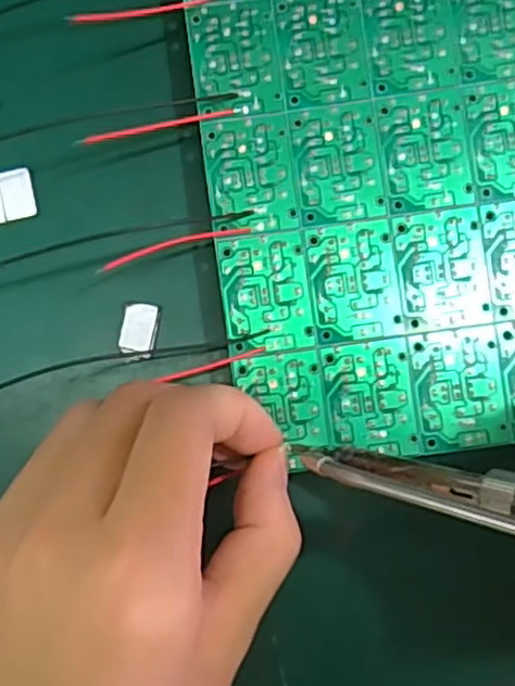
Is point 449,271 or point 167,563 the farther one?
point 449,271

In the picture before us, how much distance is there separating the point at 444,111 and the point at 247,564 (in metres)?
0.141

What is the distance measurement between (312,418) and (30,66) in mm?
141

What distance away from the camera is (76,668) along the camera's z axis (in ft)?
0.488

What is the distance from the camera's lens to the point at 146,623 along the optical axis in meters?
0.148

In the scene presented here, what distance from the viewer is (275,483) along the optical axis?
0.639 feet

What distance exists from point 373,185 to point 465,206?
27 millimetres

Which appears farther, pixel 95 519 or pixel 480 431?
pixel 480 431

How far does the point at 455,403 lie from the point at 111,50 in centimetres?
15.2

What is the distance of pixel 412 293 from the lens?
8.49 inches

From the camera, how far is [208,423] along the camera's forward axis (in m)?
0.174

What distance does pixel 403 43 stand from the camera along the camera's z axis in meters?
0.219

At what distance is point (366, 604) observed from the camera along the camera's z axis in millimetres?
223

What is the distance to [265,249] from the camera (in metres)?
0.216

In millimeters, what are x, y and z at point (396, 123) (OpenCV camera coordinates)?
(41, -65, 218)

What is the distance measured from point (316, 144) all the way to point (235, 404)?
8.3cm

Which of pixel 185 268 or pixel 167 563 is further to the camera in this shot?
pixel 185 268

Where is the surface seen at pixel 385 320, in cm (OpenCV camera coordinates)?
(3.7, -0.6, 21.5)

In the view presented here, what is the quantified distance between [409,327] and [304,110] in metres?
0.071

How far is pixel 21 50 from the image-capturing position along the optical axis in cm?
22.9

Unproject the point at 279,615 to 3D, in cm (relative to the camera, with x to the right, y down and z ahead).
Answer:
(0.7, 8.4, 22.3)
